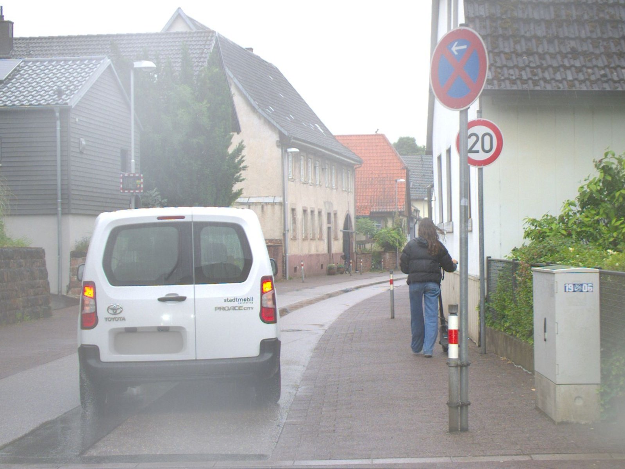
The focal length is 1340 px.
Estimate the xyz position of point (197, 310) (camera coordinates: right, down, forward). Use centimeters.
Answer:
(-95, 63, 1116)

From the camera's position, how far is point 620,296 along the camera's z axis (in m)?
10.3

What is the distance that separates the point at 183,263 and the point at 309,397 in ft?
6.30

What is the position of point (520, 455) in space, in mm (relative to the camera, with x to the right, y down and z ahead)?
(1284, 1349, 8255)

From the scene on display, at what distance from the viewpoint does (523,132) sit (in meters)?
17.5

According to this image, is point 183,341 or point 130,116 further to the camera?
point 130,116

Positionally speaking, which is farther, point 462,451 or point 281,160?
point 281,160

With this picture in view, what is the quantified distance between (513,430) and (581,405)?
0.61 m

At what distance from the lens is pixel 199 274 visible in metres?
11.3

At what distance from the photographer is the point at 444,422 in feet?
32.4

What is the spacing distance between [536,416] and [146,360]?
128 inches

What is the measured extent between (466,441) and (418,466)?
4.20 feet

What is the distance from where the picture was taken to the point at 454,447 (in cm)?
901

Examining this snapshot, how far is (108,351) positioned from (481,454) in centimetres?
387

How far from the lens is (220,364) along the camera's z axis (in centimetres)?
1107

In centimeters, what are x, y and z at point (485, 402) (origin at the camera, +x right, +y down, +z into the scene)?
(146, 141, 1133)

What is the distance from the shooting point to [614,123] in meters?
17.5

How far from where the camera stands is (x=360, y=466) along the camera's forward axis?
8022mm

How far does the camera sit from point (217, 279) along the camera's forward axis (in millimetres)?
11263

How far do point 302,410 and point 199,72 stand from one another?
114 feet

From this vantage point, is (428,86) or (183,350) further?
(183,350)

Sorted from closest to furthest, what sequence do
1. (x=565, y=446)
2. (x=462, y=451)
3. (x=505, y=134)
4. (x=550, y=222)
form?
(x=565, y=446), (x=462, y=451), (x=505, y=134), (x=550, y=222)

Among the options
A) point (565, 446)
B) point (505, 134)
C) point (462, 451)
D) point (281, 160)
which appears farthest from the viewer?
point (281, 160)
